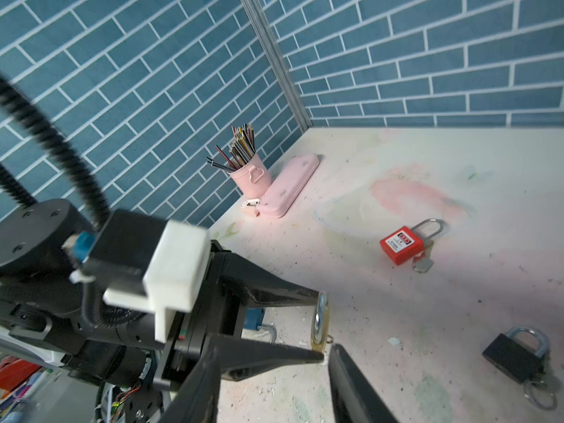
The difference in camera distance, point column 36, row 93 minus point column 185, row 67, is -15.1 cm.
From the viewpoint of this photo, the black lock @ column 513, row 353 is 23.4 cm away.
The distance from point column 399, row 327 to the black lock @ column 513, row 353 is 10.2 cm.
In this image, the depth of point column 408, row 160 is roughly 50.1 cm.
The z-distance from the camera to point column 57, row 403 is 51.4 cm.
